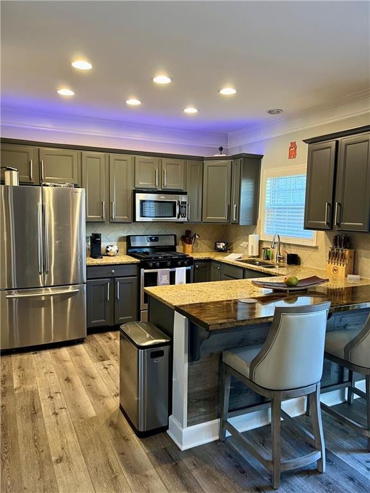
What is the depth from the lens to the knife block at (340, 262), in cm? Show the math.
Edge pixels: (341, 248), (341, 277)
Real size parallel to the image plane ≈ 30.5 cm
Size in the image = 277 - 248 = 29 px
Focal length ≈ 360 px
Depth = focal length · real size / size in the image = 360 · 30.5 / 29 = 378.6 cm
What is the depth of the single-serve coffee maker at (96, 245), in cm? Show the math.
Edge pixels: (95, 233), (96, 258)
Real size parallel to the image plane ≈ 34.5 cm
Size in the image = √((96 - 95)² + (258 - 233)²) = 25 px
Depth = focal length · real size / size in the image = 360 · 34.5 / 25 = 496.8 cm
